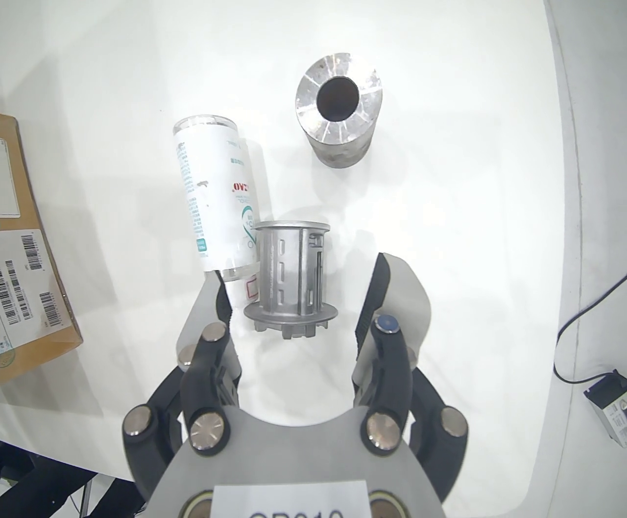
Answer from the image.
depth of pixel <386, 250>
Approximately 6.3 in
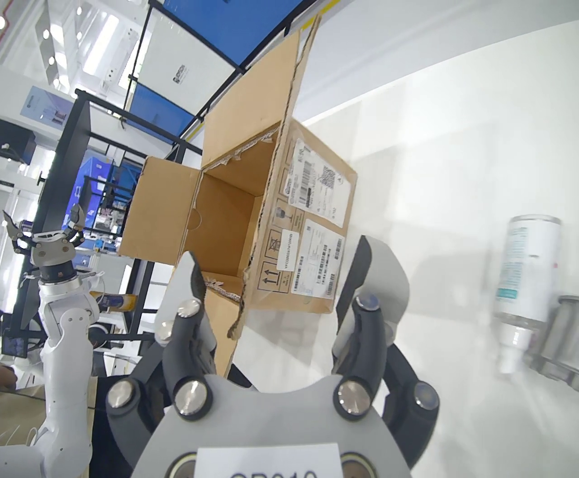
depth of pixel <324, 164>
Approximately 12.7 in
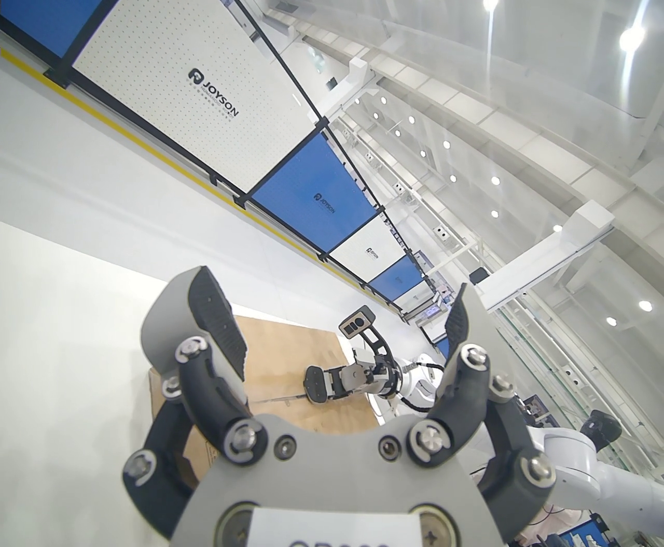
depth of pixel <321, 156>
Approximately 95.6 in
